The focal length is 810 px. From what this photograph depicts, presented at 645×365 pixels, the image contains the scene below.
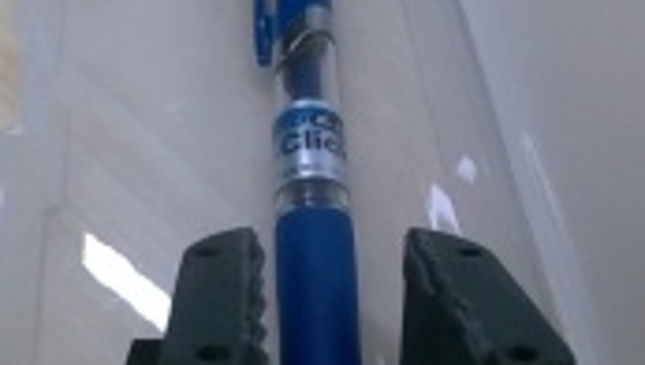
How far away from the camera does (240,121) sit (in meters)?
0.14

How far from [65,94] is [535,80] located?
0.281 feet

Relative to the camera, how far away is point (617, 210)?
13.5cm

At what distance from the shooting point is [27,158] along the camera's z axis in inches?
5.44

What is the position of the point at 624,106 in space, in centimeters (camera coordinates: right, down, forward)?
(5.3, -1.3, 14.9)

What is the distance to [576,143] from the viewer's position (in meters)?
0.14

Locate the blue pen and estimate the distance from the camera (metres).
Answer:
(303, 154), 0.124 metres

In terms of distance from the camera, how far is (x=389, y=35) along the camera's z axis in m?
0.16

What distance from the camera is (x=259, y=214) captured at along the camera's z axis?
0.13 metres

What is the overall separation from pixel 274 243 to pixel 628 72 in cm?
7.8

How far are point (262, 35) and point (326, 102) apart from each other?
0.080ft

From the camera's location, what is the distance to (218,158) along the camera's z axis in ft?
0.46

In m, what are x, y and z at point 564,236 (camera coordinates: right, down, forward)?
(0.038, 0.009, 0.132)

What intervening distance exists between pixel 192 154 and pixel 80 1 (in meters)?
0.05

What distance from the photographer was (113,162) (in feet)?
0.45

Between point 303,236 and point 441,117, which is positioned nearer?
point 303,236

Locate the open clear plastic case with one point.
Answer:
[31, 176]

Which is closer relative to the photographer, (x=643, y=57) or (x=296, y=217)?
(x=296, y=217)
